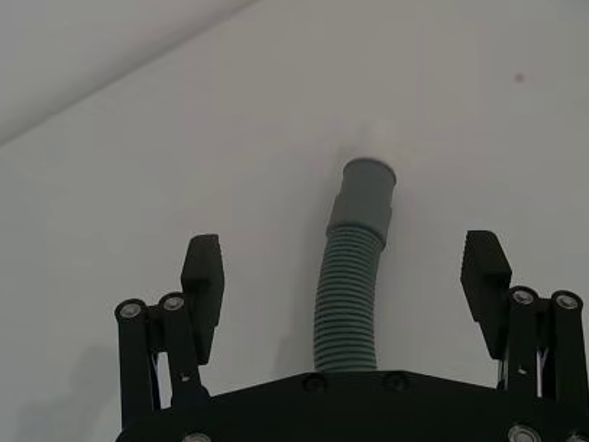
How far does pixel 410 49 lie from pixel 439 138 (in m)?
0.070

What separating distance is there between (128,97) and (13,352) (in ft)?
0.449

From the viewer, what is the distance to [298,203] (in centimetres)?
25.6

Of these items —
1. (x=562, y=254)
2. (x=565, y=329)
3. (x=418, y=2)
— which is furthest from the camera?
(x=418, y=2)

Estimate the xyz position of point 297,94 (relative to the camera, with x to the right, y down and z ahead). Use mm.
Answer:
(2, -66, 297)

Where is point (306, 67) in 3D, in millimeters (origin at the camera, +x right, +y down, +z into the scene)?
(6, -84, 309)

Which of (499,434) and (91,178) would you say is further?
(91,178)

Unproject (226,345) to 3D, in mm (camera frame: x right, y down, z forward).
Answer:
(-25, 46, 218)

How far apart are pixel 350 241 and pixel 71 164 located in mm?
140

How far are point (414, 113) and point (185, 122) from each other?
0.116 metres

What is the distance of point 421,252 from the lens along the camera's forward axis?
24.1cm

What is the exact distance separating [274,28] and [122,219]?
15.1 cm

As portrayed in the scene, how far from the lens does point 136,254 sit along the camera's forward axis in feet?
0.786

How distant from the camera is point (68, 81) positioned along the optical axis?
29.8 centimetres

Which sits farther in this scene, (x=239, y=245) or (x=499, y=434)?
(x=239, y=245)

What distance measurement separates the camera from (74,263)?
0.237m

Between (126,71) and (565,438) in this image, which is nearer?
(565,438)

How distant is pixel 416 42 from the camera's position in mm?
324

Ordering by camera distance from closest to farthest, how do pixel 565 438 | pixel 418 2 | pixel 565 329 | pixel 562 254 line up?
1. pixel 565 438
2. pixel 565 329
3. pixel 562 254
4. pixel 418 2

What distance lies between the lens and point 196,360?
119 mm

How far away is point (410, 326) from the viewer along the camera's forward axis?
22.2cm

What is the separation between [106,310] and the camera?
0.225 meters

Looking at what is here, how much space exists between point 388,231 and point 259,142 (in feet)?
0.253
